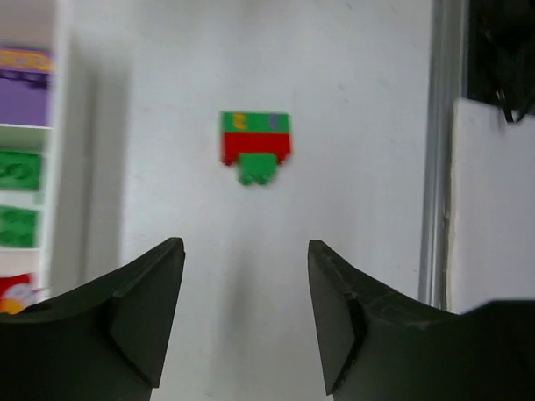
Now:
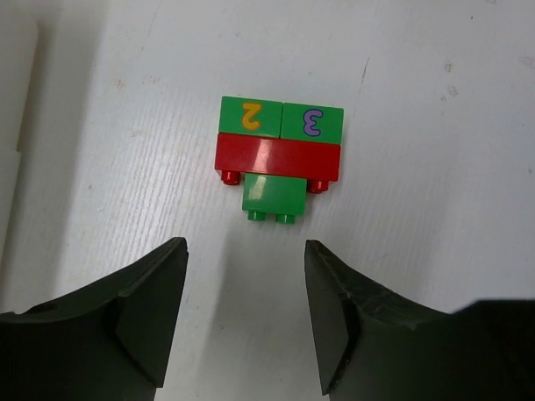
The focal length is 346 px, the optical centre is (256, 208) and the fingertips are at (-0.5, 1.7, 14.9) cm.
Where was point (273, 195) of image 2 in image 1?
[257, 165]
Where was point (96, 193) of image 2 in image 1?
[141, 180]
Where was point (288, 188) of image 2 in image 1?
[265, 160]
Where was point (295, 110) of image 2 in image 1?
[263, 116]
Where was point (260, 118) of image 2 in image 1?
[245, 122]
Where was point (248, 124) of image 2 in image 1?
[238, 125]
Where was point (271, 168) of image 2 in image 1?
[254, 150]
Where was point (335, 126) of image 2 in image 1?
[285, 124]
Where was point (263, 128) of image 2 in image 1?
[247, 127]
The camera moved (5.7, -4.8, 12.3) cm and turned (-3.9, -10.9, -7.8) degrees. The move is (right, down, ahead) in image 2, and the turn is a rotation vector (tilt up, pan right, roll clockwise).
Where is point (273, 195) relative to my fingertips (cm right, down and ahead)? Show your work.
Match in image 1: (257, 165)
Lens distortion: small
With the camera's turn undone = (257, 165) rotated by (3.9, 10.9, 7.8) degrees = (332, 145)
Shift in x = 332 - 273 = 59 px
Pixels from centre = 332 - 256 = 76 px
Depth = (focal length * move right - pixels from centre * move ahead) / shift = (346 * 5.7 - 76 * 12.3) / 59 = (1972.2 - 934.8) / 59 = 1037.4 / 59 = 17.6 cm
Right of the camera = (x - centre x) * depth / focal length = (273 - 256) * 17.6 / 346 = 0.9 cm
Down from the camera = (y - centre y) * depth / focal length = (195 - 208) * 17.6 / 346 = -0.7 cm
Offset = (right, down, depth) - fingertips = (0.9, -0.7, 17.6) - (-0.5, 1.7, 14.9) = (1.4, -2.4, 2.7) cm
Between the fingers? no
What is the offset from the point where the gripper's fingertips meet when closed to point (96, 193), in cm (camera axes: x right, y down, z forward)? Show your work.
Match in image 1: (141, 180)
Lens distortion: small
With the camera's turn undone = (141, 180) rotated by (3.9, 10.9, 7.8) degrees = (216, 147)
Shift in x = 216 - 96 = 120 px
Pixels from centre = 216 - 256 = -40 px
Depth = (focal length * move right - pixels from centre * move ahead) / shift = (346 * 5.7 - (-40) * 12.3) / 120 = (1972.2 - (-492)) / 120 = 2464.2 / 120 = 20.5 cm
Right of the camera = (x - centre x) * depth / focal length = (96 - 256) * 20.5 / 346 = -9.5 cm
Down from the camera = (y - centre y) * depth / focal length = (193 - 208) * 20.5 / 346 = -0.9 cm
Offset = (right, down, depth) - fingertips = (-9.5, -0.9, 20.5) - (-0.5, 1.7, 14.9) = (-9.0, -2.6, 5.6) cm
Between the fingers? no
